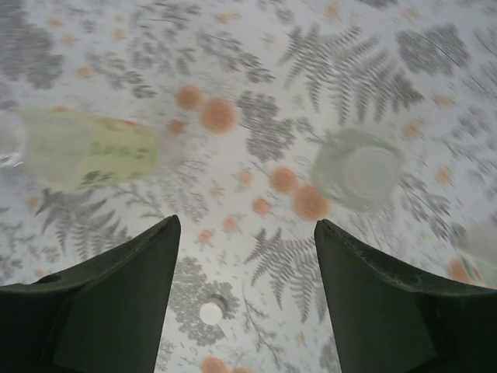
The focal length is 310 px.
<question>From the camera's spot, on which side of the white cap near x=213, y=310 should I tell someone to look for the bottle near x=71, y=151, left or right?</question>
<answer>left</answer>
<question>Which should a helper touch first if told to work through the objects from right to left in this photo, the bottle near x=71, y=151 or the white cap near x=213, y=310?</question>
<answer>the white cap</answer>
